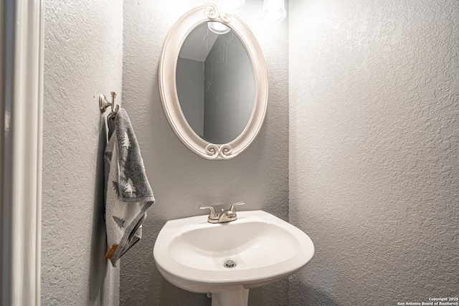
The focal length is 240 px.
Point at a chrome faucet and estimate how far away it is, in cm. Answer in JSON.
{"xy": [222, 214], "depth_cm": 112.0}
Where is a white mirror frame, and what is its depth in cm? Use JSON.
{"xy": [171, 86], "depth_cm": 114.7}
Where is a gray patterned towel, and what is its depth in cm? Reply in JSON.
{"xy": [124, 188], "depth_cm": 72.0}
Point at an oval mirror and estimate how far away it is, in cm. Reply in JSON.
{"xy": [214, 83], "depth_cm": 120.1}
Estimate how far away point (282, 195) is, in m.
1.332
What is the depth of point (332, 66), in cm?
109.7
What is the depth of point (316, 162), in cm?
118.4
